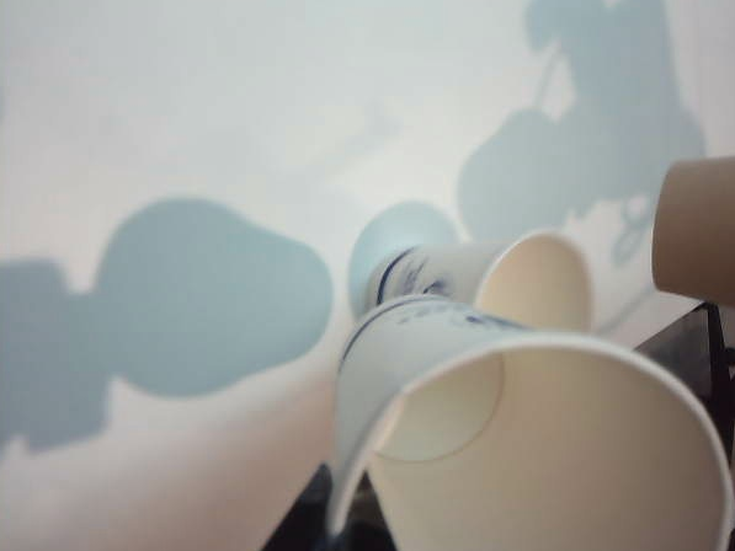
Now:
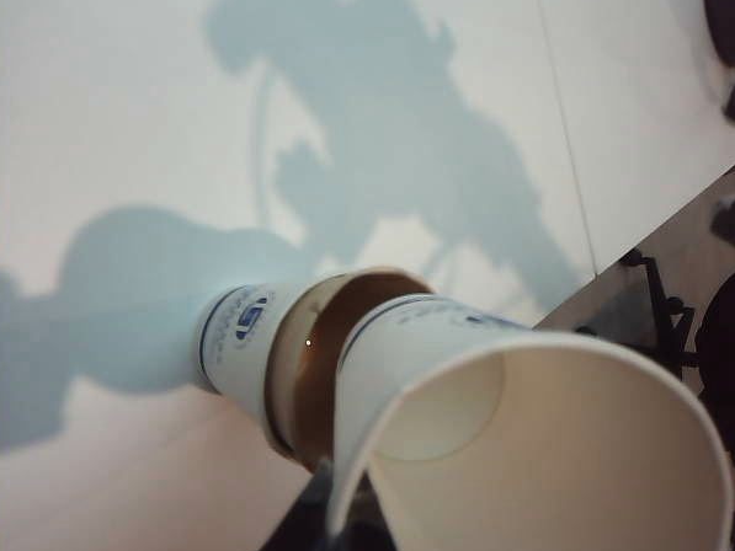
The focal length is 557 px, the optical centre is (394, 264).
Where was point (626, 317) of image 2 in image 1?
[681, 363]
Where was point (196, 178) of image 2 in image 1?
[411, 152]
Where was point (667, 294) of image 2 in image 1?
[726, 344]
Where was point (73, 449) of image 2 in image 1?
[295, 373]
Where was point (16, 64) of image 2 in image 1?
[300, 32]
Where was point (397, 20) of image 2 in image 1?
[578, 31]
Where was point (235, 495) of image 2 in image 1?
hidden
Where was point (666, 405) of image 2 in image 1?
on the gripper
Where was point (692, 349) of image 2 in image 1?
out of view
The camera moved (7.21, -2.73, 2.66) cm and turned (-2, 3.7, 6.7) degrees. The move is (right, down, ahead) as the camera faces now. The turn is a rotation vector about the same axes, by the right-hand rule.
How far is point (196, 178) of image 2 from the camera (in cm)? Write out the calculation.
Match in image 1: (411, 152)
Lens distortion: small
Corrected for the turn = (411, 152) rotated by (2, -3.7, -6.7) degrees = (361, 132)
Parallax in x = 361 - 196 = 165 px
Pixels from centre = 361 - 394 = -33 px
Depth = (focal length * move right - pixels from centre * move ahead) / parallax = (557 * 7.21 - (-33) * 2.66) / 165 = (4015.97 - (-87.78)) / 165 = 4103.75 / 165 = 24.9 cm
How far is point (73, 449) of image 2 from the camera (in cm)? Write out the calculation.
Match in image 1: (295, 373)
Lens distortion: small
Corrected for the turn = (295, 373) rotated by (2, -3.7, -6.7) degrees = (271, 367)
Parallax in x = 271 - 73 = 198 px
Pixels from centre = 271 - 394 = -123 px
Depth = (focal length * move right - pixels from centre * move ahead) / parallax = (557 * 7.21 - (-123) * 2.66) / 198 = (4015.97 - (-327.18)) / 198 = 4343.15 / 198 = 21.9 cm
